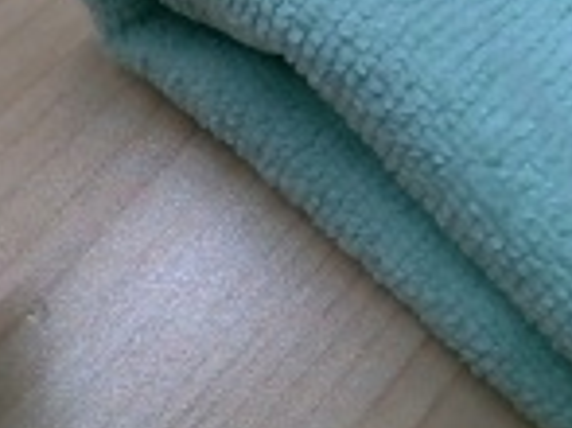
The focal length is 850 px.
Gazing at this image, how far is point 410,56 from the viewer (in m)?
0.090

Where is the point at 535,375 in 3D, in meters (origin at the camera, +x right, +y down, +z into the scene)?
(0.030, 0.019, 0.100)

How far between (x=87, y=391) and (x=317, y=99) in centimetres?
4.5

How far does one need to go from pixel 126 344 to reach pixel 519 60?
0.058 m

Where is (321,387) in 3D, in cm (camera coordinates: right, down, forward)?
(0.4, 2.1, 10.4)

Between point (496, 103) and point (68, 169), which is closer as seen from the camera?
point (496, 103)

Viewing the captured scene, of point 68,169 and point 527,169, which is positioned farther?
point 68,169

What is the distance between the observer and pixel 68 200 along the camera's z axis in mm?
113

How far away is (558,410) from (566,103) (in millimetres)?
36

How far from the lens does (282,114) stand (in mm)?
106

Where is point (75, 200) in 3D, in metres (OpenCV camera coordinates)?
(-0.028, -0.002, 0.113)

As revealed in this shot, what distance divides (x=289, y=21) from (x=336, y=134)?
1.7 centimetres

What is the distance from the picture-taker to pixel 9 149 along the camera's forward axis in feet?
0.381

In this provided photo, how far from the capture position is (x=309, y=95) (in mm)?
104

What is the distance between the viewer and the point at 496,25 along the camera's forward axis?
0.314 feet

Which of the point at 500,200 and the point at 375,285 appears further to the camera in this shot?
the point at 375,285

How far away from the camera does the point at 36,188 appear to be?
0.373 ft

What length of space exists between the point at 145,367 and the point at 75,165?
30mm

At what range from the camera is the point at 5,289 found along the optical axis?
108mm

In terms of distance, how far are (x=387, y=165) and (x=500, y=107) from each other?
0.013m

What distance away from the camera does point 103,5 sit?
0.113 m
